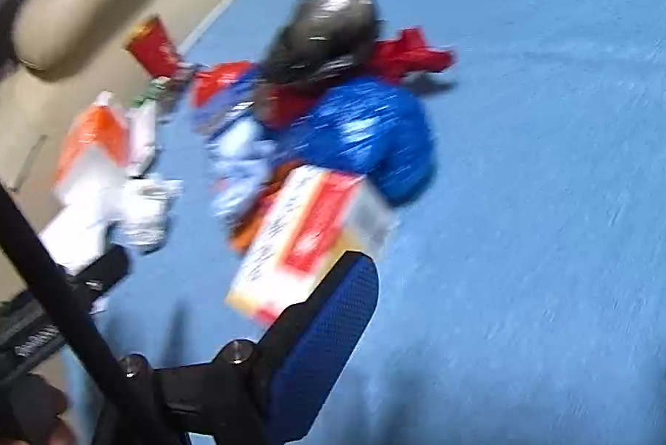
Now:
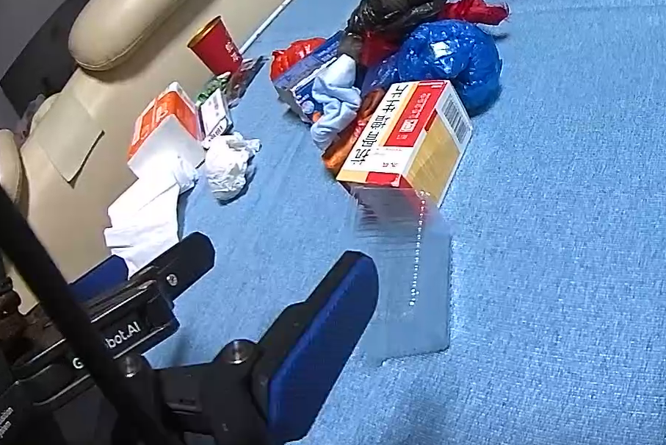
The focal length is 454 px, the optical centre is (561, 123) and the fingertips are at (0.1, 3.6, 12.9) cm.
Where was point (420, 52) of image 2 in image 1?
[332, 129]
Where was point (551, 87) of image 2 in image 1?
[498, 177]
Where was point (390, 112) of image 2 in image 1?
[290, 215]
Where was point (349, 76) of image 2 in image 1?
[253, 145]
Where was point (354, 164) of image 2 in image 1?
[245, 282]
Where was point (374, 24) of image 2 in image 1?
[286, 75]
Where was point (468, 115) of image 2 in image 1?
[390, 211]
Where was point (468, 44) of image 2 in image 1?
[391, 122]
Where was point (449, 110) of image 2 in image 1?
[362, 216]
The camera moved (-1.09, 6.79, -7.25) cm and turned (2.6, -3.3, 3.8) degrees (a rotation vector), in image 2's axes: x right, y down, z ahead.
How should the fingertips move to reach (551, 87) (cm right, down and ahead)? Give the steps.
Match in image 1: (498, 177)
Lens distortion: small
Without the rotation = (498, 177) rotated by (-2.6, 3.3, -3.8) degrees = (529, 201)
Parallax in y = 201 - 87 = 114 px
Pixels from centre = 201 - 123 = 78 px
Depth = (focal length * move down - pixels from centre * move ahead) / parallax = (454 * 6.79 - 78 * (-7.25)) / 114 = (3082.66 - (-565.5)) / 114 = 3648.16 / 114 = 32.0 cm
Right of the camera = (x - centre x) * depth / focal length = (551 - 561) * 32.0 / 454 = -0.7 cm
Down from the camera = (y - centre y) * depth / focal length = (87 - 123) * 32.0 / 454 = -2.5 cm
From the fingertips = (right, down, depth) - fingertips = (-0.7, -2.5, 32.0) - (0.1, 3.6, 12.9) = (-0.8, -6.1, 19.1) cm
Between the fingers? no
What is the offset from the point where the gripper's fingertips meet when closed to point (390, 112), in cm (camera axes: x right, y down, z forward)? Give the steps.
Match in image 1: (290, 215)
Lens distortion: too large to triangulate
Estimated depth ≈ 26.6 cm
Right of the camera ≈ -10.6 cm
Down from the camera ≈ -0.6 cm
From the fingertips = (right, down, depth) - fingertips = (-10.6, -0.6, 26.6) - (0.1, 3.6, 12.9) = (-10.7, -4.2, 13.7) cm
Between the fingers? no
